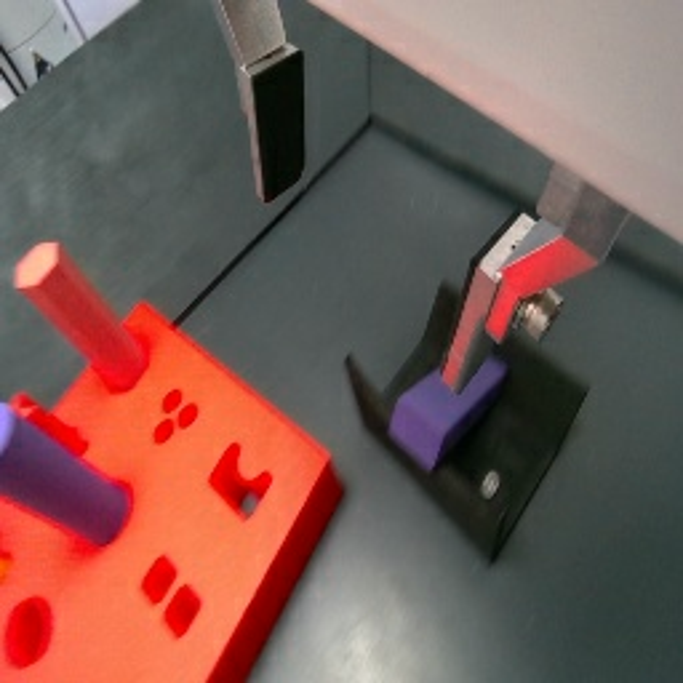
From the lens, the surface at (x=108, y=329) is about 31.4 cm away.
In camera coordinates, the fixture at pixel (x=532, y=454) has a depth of 29.2 cm.
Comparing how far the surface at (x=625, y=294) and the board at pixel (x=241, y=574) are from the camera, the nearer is the board at pixel (x=241, y=574).
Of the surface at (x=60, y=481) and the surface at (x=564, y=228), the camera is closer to the surface at (x=564, y=228).
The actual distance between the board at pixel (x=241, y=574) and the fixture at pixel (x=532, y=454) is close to 20.6 cm.
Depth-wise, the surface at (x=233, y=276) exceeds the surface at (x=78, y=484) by 19.0 cm.
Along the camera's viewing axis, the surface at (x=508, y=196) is 41.1 cm out.
